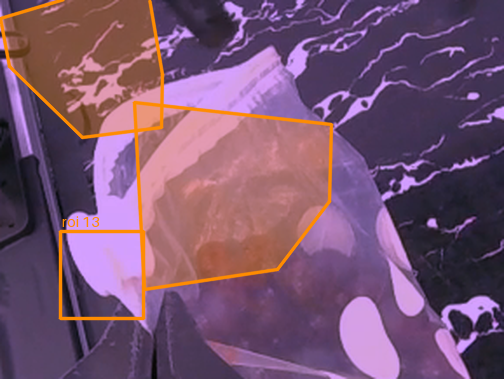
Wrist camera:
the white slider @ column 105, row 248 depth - 11.9cm.
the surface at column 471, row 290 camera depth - 39.0cm.
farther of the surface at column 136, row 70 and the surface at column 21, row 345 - The surface at column 136, row 70.
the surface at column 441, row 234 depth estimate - 41.0cm.
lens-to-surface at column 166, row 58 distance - 53.7cm.
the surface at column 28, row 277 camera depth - 47.2cm.
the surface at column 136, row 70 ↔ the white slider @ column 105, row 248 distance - 44.0cm.
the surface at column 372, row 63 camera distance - 48.0cm.
